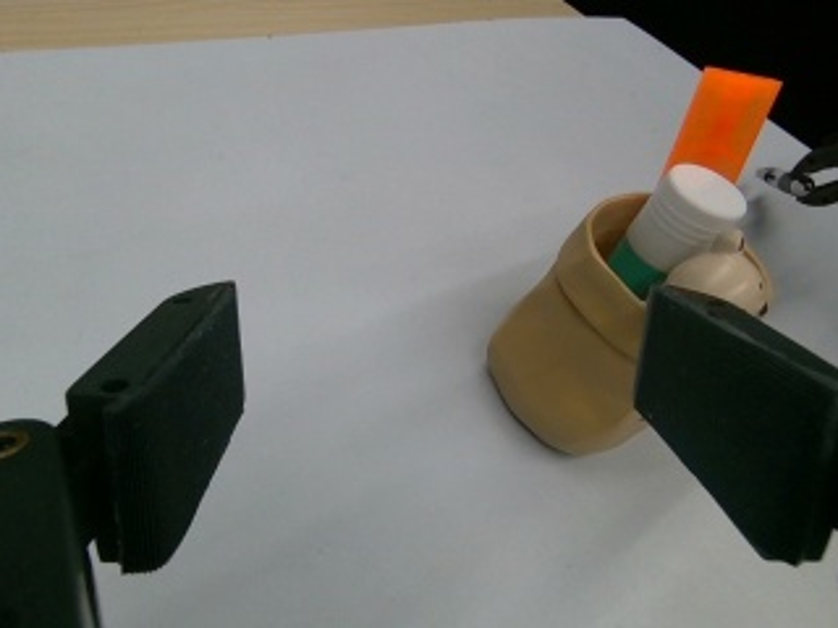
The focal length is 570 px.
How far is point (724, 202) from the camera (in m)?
0.171
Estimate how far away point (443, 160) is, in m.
0.337
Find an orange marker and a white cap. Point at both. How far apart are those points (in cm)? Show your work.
Orange marker: at (731, 98), depth ≈ 19.0 cm
White cap: at (695, 208), depth ≈ 16.8 cm
Gap in the image plane ≈ 4.8 cm
Depth gap = 19.0 - 16.8 = 2.2 cm
Total distance = √(gap in the image plane² + depth gap²) = √(4.8² + 2.2²) = 5.3 cm
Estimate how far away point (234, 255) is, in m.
0.251
